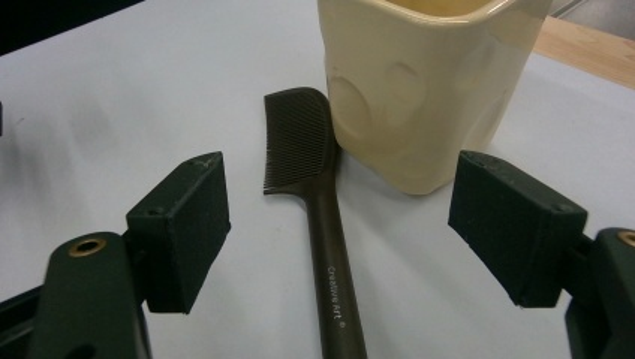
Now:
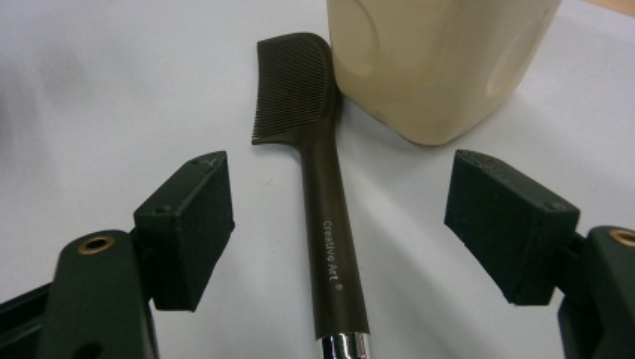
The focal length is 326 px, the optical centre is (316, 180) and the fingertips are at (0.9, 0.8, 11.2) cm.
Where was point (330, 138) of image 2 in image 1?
[331, 188]
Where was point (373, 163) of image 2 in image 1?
[370, 211]
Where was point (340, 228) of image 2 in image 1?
[342, 272]
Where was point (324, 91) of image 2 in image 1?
[325, 145]
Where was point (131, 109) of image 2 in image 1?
[153, 160]
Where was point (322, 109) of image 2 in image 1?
[324, 162]
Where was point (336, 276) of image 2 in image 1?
[339, 315]
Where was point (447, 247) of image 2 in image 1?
[434, 286]
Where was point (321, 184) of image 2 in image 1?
[325, 233]
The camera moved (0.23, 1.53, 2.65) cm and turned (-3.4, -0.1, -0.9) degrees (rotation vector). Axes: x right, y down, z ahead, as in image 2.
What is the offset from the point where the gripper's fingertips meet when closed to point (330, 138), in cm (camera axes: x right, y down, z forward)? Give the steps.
Same point in image 1: (331, 188)
Lens distortion: small
With the camera's turn undone = (331, 188) rotated by (3.4, 0.1, 0.9) degrees = (332, 169)
Disparity in y = 169 − 138 = 31 px
Pixels from centre = 169 − 180 = -11 px
Depth = (focal length × move down − pixels from centre × move ahead) / disparity = (326 × 1.53 − (-11) × 2.65) / 31 = (498.78 − (-29.15)) / 31 = 527.93 / 31 = 17.0 cm
Right of the camera = (x − centre x) × depth / focal length = (330 − 316) × 17.0 / 326 = 0.7 cm
Down from the camera = (y − centre y) × depth / focal length = (138 − 180) × 17.0 / 326 = -2.2 cm
Offset = (right, down, depth) − fingertips = (0.7, -2.2, 17.0) − (0.9, 0.8, 11.2) = (-0.2, -3.0, 5.8) cm
Between the fingers? no
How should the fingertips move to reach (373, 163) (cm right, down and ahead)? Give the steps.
Same point in image 1: (370, 211)
Lens distortion: small
With the camera's turn undone = (370, 211) rotated by (3.4, 0.1, 0.9) degrees = (370, 192)
Disparity in y = 192 − 163 = 29 px
Pixels from centre = 192 − 180 = 12 px
Depth = (focal length × move down − pixels from centre × move ahead) / disparity = (326 × 1.53 − 12 × 2.65) / 29 = (498.78 − 31.8) / 29 = 466.98 / 29 = 16.1 cm
Right of the camera = (x − centre x) × depth / focal length = (373 − 316) × 16.1 / 326 = 2.8 cm
Down from the camera = (y − centre y) × depth / focal length = (163 − 180) × 16.1 / 326 = -0.8 cm
Offset = (right, down, depth) − fingertips = (2.8, -0.8, 16.1) − (0.9, 0.8, 11.2) = (1.9, -1.6, 4.9) cm
Between the fingers? no
